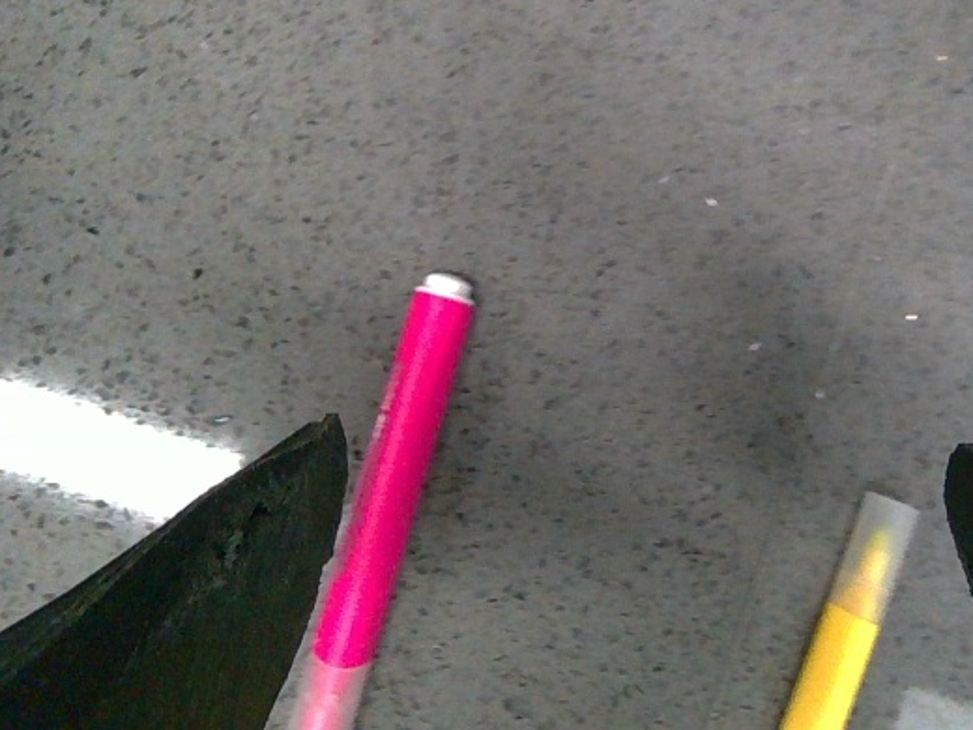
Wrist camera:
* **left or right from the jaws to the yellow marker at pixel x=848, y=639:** right
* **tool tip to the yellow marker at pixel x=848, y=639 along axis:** 5.6 cm
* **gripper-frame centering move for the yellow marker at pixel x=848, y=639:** right by 6.5 cm, then down by 12.0 cm
